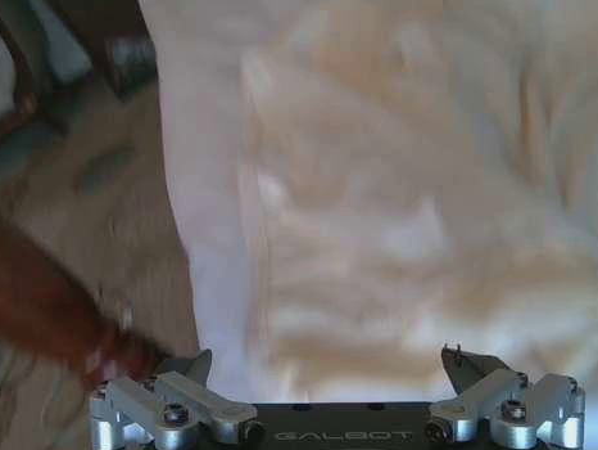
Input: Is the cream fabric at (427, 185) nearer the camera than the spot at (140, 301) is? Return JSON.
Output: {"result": true}
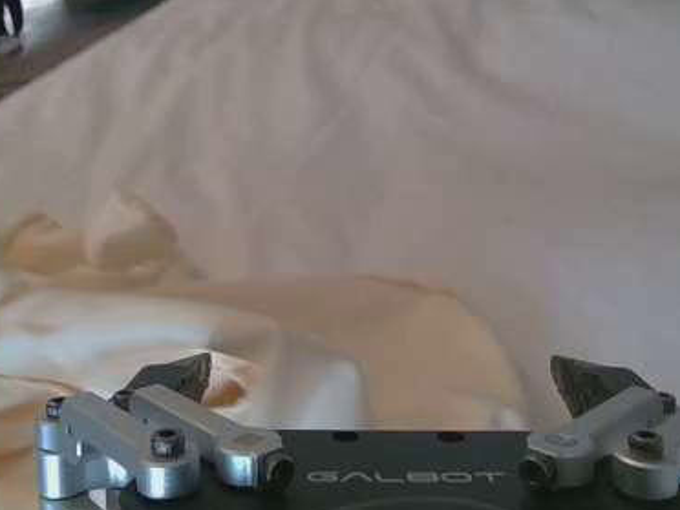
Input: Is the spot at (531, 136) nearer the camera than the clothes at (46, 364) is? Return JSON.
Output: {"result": false}
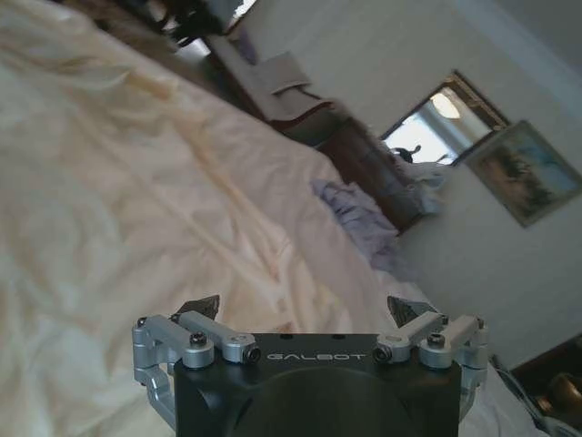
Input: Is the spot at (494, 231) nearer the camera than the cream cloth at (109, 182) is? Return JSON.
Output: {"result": false}
